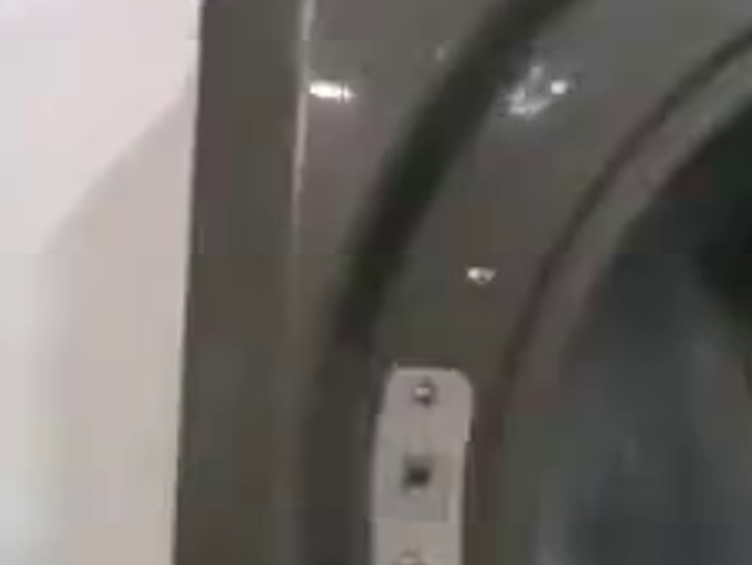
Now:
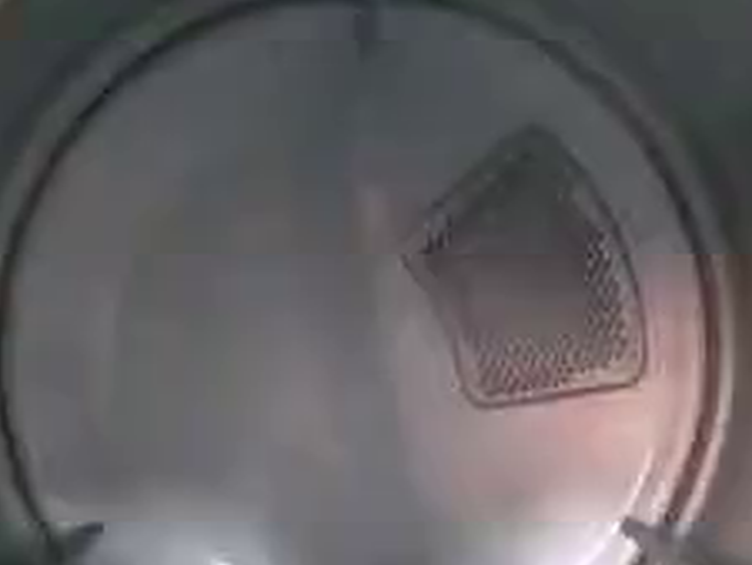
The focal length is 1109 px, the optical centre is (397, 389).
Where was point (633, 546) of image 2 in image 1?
out of view
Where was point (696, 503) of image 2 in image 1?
out of view
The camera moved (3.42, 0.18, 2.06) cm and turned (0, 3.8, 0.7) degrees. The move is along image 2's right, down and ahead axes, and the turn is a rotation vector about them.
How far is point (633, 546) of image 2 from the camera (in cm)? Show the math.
In image 1: out of view, so can't triangulate
Estimated depth ≈ 14.0 cm
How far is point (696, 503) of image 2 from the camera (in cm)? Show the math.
In image 1: out of view, so can't triangulate
Estimated depth ≈ 13.6 cm
